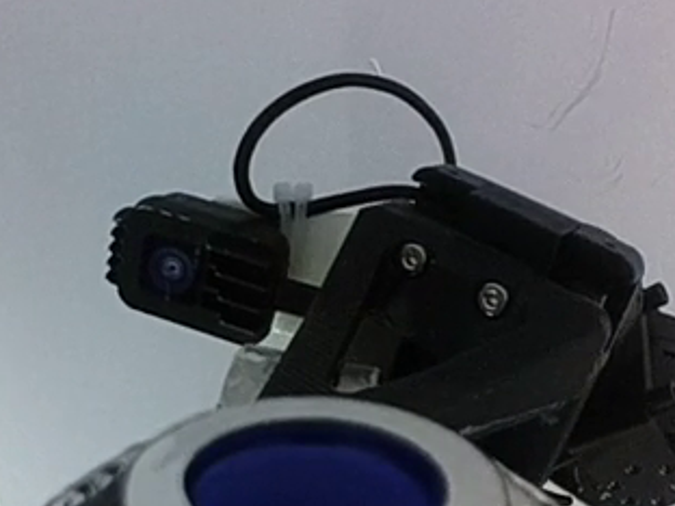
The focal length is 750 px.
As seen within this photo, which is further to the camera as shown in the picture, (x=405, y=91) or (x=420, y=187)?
(x=405, y=91)

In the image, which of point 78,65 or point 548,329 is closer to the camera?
point 548,329

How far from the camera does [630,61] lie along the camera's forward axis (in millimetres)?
581

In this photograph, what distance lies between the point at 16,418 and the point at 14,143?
0.330m

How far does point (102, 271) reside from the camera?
74.7cm

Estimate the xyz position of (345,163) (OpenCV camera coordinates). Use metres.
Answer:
(0.007, -0.080, 0.664)

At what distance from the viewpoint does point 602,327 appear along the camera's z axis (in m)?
0.156

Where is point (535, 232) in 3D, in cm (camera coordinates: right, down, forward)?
(5.0, -0.6, 18.4)

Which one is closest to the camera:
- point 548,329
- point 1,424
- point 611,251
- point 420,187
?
point 548,329

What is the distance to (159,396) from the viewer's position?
2.500 ft

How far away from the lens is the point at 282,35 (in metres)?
0.651

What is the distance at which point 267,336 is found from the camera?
8.97 inches

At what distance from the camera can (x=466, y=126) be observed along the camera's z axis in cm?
62.9

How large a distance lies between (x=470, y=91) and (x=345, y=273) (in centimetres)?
49.3

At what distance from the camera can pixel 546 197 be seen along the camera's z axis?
623mm

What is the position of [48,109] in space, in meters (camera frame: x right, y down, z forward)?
(-0.295, -0.153, 0.722)

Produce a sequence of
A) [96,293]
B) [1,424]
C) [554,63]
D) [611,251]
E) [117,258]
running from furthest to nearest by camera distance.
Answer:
[1,424] → [96,293] → [554,63] → [117,258] → [611,251]

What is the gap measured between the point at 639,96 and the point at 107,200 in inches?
20.11

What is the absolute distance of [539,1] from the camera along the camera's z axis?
592 millimetres

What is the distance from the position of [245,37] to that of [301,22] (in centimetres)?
5.4

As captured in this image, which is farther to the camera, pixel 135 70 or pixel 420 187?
pixel 135 70

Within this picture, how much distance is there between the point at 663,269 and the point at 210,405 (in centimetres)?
45.9

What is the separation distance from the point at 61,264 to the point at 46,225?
0.045 m
